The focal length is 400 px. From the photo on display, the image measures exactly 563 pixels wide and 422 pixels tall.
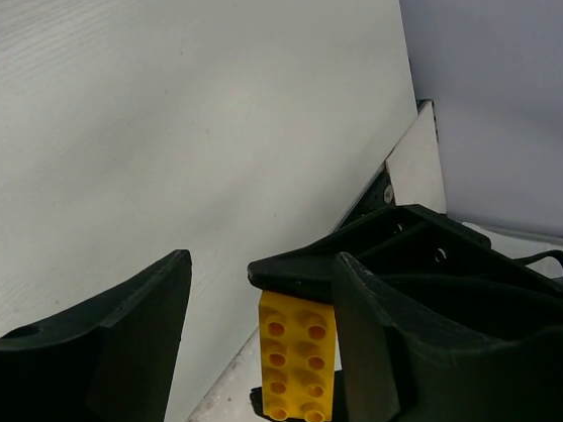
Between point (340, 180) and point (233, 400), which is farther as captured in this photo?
point (340, 180)

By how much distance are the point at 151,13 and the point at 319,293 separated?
0.843ft

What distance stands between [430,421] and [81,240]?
0.278 meters

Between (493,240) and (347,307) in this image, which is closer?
(347,307)

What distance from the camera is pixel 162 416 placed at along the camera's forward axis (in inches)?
4.43

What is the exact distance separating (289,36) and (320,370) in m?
0.356

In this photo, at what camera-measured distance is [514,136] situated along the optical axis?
66.7cm

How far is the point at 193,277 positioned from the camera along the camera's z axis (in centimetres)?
36.7

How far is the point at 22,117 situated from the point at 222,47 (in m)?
0.178

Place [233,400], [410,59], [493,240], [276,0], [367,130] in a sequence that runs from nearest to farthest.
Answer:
1. [276,0]
2. [233,400]
3. [367,130]
4. [410,59]
5. [493,240]

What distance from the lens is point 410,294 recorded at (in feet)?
0.466

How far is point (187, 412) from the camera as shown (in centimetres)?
38.6

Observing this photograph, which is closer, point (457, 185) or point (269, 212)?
point (269, 212)

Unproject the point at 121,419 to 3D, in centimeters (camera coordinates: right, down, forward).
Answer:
(-3.4, 4.5, 8.3)

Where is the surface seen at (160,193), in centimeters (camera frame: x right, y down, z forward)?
(-10.1, -1.5, 32.6)

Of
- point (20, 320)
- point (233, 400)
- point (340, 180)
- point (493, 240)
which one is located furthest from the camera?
point (493, 240)

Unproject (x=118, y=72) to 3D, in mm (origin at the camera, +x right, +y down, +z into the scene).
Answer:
(-118, -101, 285)

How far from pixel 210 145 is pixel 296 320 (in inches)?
9.32

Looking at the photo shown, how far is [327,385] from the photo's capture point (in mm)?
166

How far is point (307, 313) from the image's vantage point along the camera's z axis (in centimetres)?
15.7

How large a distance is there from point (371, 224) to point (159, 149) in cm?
20.2

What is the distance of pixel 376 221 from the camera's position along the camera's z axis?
0.186 m

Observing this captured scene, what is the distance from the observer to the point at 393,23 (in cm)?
57.7
